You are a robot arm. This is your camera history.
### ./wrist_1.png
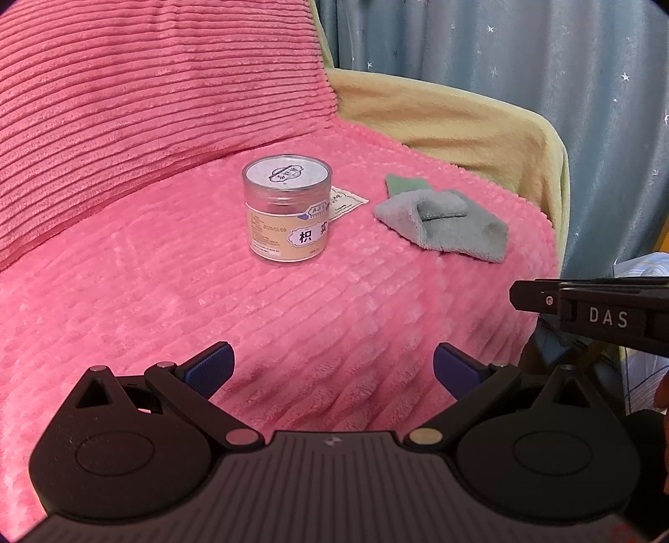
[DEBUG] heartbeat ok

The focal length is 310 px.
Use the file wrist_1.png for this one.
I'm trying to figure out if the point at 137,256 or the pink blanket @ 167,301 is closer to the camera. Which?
pink blanket @ 167,301
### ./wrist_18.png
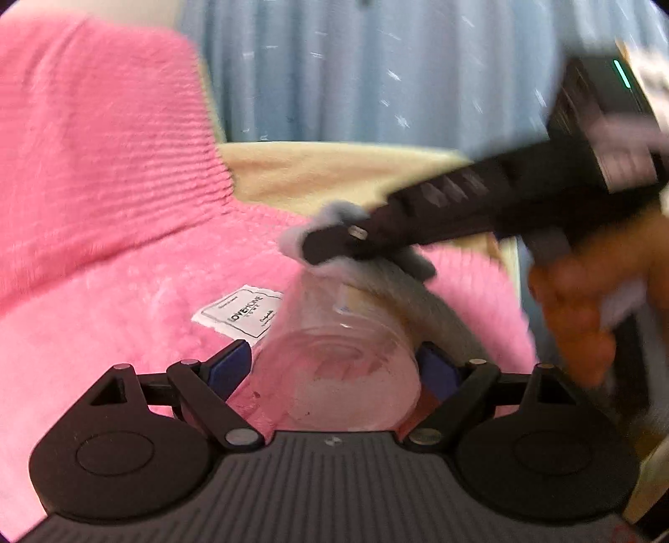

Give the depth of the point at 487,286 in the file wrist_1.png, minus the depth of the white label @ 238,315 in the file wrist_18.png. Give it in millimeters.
46
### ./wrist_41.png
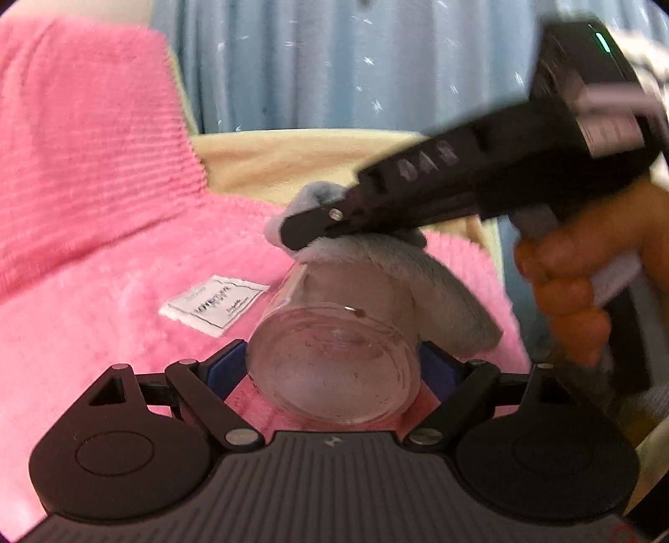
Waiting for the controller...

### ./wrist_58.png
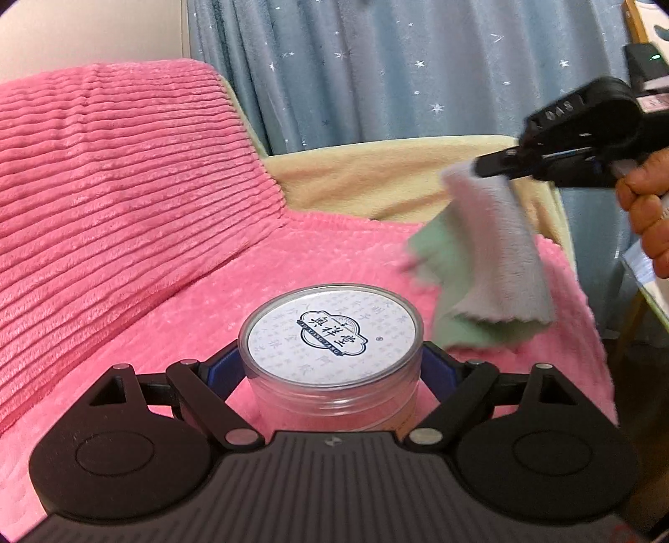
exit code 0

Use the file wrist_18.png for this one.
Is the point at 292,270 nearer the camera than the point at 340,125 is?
yes
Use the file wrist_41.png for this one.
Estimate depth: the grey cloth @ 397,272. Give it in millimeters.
148
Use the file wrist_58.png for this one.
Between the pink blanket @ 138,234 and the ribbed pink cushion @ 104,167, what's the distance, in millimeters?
114
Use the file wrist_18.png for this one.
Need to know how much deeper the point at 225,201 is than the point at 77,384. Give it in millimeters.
462
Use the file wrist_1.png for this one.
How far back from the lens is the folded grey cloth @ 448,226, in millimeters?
345
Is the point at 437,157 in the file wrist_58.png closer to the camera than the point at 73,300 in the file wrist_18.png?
no
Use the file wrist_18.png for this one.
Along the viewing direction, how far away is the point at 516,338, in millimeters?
282
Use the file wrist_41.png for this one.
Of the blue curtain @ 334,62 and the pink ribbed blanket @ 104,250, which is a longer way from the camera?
blue curtain
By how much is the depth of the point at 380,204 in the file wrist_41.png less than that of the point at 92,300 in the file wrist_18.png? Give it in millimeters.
145
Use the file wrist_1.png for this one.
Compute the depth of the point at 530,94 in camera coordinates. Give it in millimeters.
534
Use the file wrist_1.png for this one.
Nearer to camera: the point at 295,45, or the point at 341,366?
point at 341,366
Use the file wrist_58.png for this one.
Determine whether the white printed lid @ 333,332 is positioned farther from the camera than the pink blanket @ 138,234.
no
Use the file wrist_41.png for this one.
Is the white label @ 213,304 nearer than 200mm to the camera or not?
no
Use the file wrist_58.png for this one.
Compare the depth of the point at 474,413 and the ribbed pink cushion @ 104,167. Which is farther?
ribbed pink cushion @ 104,167
